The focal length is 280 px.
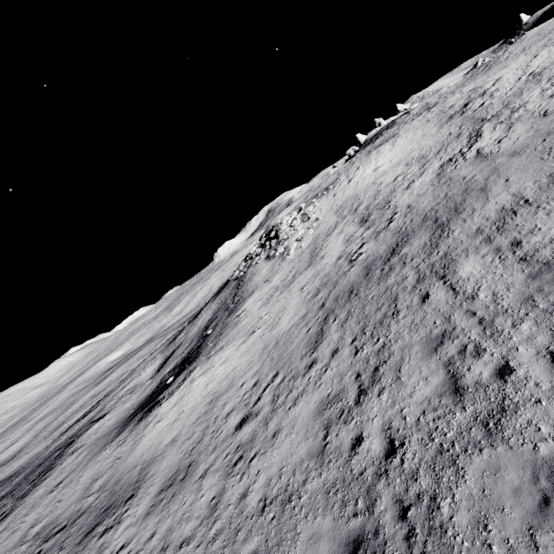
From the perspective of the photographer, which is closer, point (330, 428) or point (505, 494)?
point (505, 494)

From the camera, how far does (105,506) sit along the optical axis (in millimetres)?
13039

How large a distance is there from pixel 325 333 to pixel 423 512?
26.0 feet

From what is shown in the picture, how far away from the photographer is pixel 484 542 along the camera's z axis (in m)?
4.66

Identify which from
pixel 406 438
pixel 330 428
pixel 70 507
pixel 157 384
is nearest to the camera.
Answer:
pixel 406 438

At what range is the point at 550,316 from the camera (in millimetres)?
7062

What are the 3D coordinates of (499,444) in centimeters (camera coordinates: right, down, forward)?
(454, 341, 564)

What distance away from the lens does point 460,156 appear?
18109mm

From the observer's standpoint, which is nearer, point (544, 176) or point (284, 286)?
point (544, 176)

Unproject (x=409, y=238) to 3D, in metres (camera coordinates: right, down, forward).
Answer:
(7.04, -2.05, 14.77)

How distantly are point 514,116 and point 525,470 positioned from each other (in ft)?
68.7

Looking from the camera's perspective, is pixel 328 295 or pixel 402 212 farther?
pixel 402 212

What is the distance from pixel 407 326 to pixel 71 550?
1666 centimetres

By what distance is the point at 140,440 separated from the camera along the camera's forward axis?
53.6ft

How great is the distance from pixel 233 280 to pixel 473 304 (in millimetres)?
31334

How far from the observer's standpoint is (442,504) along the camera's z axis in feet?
17.8

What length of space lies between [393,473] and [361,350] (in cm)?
456

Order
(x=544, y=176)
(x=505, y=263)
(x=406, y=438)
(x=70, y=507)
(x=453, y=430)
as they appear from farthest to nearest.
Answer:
1. (x=70, y=507)
2. (x=544, y=176)
3. (x=505, y=263)
4. (x=406, y=438)
5. (x=453, y=430)

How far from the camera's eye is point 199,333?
30.5 metres

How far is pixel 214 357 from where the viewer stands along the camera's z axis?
19594 mm

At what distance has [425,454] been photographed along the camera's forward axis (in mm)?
6387

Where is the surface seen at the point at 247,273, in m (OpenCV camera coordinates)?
(-3.55, -0.36, 32.94)

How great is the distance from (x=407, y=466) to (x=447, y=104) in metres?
39.2
